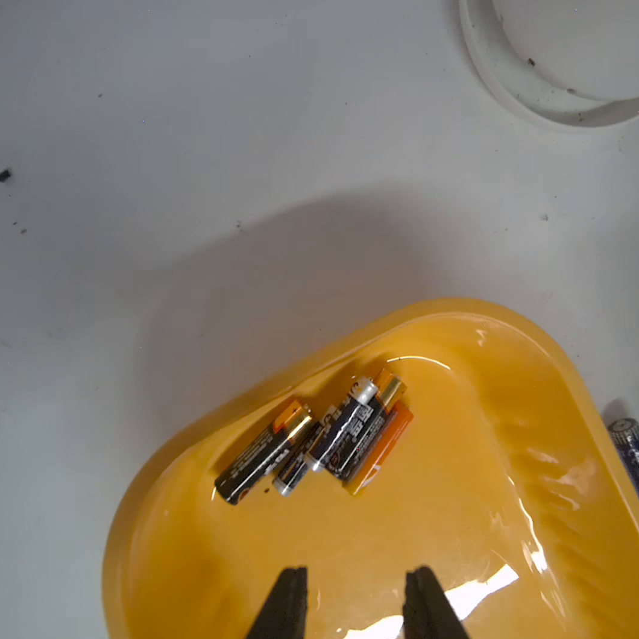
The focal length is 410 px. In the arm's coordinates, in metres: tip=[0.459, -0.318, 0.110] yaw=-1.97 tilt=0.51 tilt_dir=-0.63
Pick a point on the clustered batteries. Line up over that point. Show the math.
Clustered batteries: at (338, 439)
Going straight down, the gripper lands at: (335, 483)
Offset right in the image ≈ 0.001 m
Offset up in the image ≈ 0.019 m
Image right, in the arm's axes = (cos(yaw), sin(yaw)) = (cos(-1.97), sin(-1.97)) = (-0.389, -0.921)
Image up, in the arm's axes = (-sin(yaw), cos(yaw)) = (0.921, -0.389)
Move = offset right × image right + offset up × image up = 0.001 × (-0.389, -0.921) + 0.019 × (0.921, -0.389) = (0.017, -0.008) m
Goal = tip + move = (0.459, -0.318) + (0.017, -0.008) = (0.476, -0.326) m
Distance to move = √(0.017² + (-0.008)²) = 0.019 m
Lined up to begin with (within 0.02 m)? 0.019 < 0.02, so yes
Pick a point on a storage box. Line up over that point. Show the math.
Storage box: at (413, 519)
Going straight down, the gripper lands at: (335, 483)
Offset right in the image ≈ 0.038 m
Offset up in the image ≈ -0.020 m
Image right, in the arm's axes = (cos(yaw), sin(yaw)) = (cos(-1.97), sin(-1.97)) = (-0.389, -0.921)
Image up, in the arm's axes = (-sin(yaw), cos(yaw)) = (0.921, -0.389)
Move = offset right × image right + offset up × image up = 0.038 × (-0.389, -0.921) + (-0.020) × (0.921, -0.389) = (-0.033, -0.027) m
Goal = tip + move = (0.459, -0.318) + (-0.033, -0.027) = (0.426, -0.345) m
Distance to move = √((-0.033)² + (-0.027)²) = 0.043 m
Lined up to begin with (within 0.02 m)? 0.043 ≥ 0.02, so no
